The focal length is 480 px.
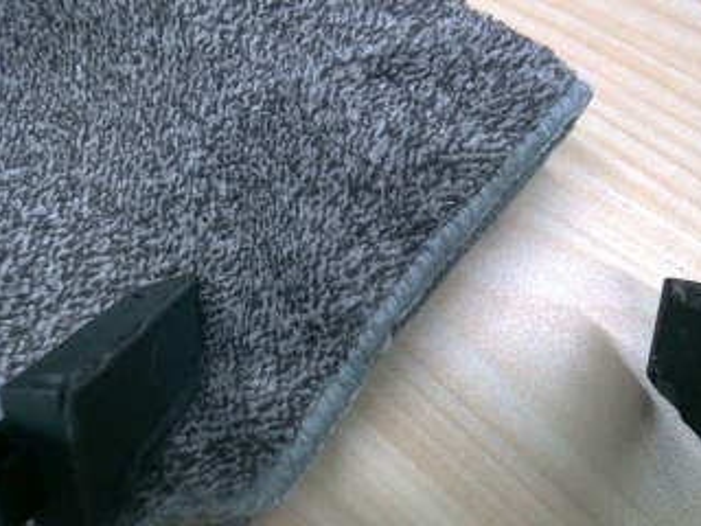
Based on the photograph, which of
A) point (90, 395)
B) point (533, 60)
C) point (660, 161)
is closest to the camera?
point (90, 395)

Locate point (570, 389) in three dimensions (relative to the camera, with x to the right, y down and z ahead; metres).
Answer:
(0.046, 0.026, 0.096)

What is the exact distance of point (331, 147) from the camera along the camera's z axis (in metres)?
0.098

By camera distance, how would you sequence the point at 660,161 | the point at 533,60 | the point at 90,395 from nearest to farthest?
the point at 90,395
the point at 533,60
the point at 660,161

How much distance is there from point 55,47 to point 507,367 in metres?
0.115

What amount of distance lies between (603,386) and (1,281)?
0.389ft

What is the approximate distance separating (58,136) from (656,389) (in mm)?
132

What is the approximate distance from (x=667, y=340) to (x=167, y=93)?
0.340ft

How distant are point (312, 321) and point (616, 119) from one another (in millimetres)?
100

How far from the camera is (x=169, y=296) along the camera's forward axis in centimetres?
7.7

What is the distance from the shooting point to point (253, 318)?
8.6cm

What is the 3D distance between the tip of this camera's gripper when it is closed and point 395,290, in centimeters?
3.3

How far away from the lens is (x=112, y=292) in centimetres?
8.9

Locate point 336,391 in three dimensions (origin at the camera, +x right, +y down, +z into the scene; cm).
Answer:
(-0.2, 2.1, 7.9)

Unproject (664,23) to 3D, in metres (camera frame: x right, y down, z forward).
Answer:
(0.094, -0.072, 0.135)

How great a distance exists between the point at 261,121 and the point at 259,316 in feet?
0.125

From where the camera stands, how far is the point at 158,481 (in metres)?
0.078

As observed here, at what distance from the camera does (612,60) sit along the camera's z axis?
0.427 ft

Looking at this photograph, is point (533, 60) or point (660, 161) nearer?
point (533, 60)

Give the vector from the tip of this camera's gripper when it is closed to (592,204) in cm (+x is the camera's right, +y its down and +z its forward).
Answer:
(4.2, -2.1, 0.1)

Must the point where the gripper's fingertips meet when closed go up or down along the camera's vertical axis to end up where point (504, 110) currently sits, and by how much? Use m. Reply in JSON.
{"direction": "up", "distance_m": 0.034}

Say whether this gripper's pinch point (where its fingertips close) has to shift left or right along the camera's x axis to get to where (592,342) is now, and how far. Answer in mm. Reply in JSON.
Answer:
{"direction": "right", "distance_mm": 36}

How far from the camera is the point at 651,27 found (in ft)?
0.441

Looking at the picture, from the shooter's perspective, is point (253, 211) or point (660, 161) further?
point (660, 161)

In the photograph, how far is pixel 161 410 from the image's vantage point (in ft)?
0.239

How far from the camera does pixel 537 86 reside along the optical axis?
0.084 metres
